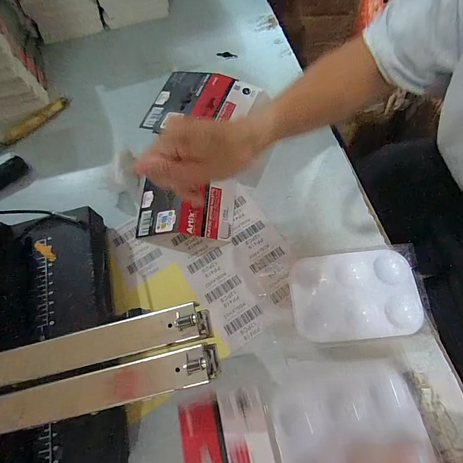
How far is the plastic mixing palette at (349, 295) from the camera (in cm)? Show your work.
Opposite edges: (290, 293), (419, 294)
Physical span ≈ 13.5 cm
Span in the image = √((419 − 290)² + (294 − 293)²) = 129 px
Focal length ≈ 300 px
Distance from the camera = focal length × physical span ÷ span in the image = 300 × 13.5 ÷ 129 = 31.4 cm
